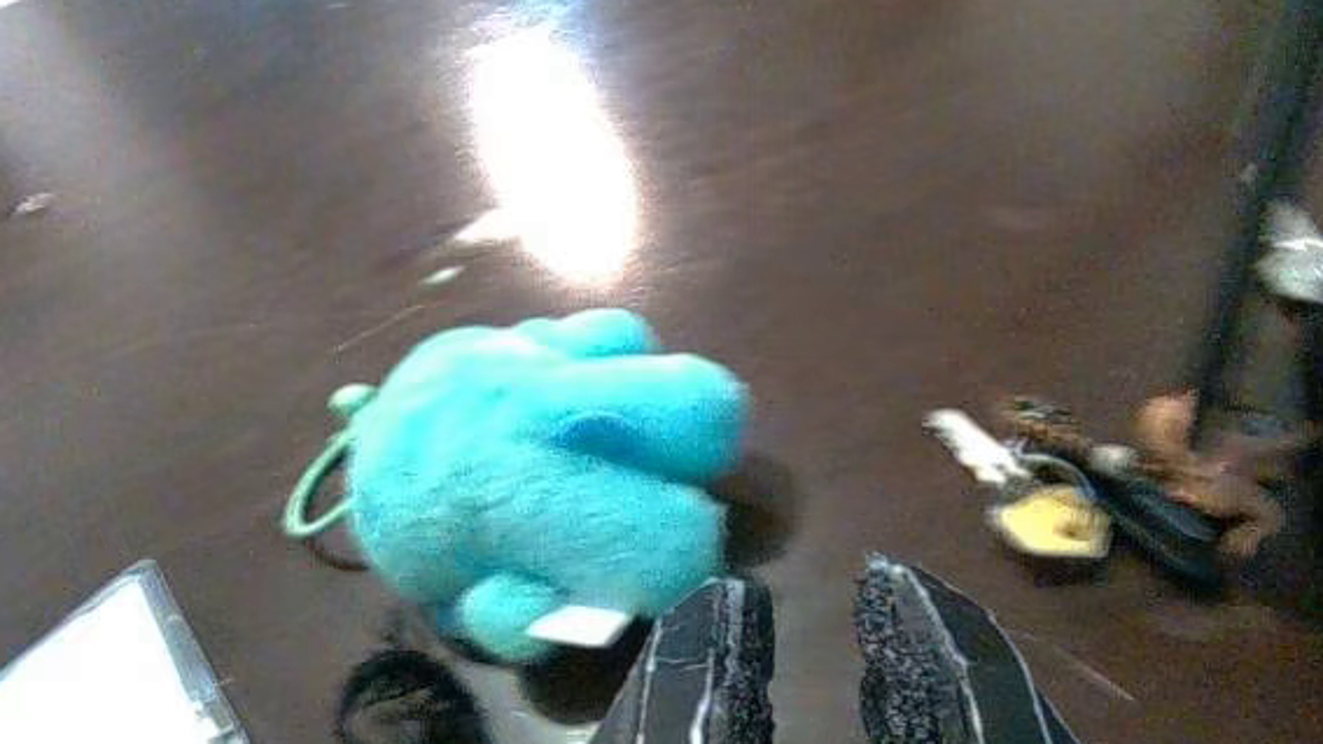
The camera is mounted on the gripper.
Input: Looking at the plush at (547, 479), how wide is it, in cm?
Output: roughly 9.0 cm
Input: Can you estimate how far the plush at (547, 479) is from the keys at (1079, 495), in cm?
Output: roughly 11.2 cm
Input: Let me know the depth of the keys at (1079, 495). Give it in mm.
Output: roughly 202 mm
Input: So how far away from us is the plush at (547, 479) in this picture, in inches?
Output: roughly 7.8 in
